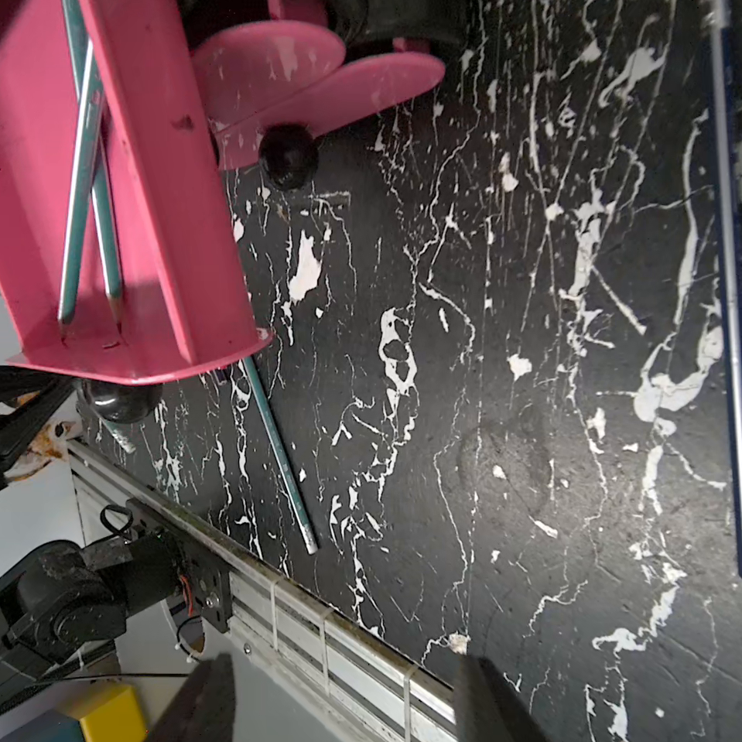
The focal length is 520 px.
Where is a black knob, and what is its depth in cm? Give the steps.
Position in the image: (288, 152)
Edges: (260, 158), (318, 158)
Size in the image = 318 - 260 = 58 px
Real size ≈ 2.9 cm
Depth = focal length × real size / size in the image = 520 × 2.9 / 58 = 26.0 cm
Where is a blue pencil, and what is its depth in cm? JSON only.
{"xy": [735, 305], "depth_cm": 17.0}
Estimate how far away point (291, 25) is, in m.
0.156
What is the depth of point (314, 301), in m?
0.327
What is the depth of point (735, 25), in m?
0.161
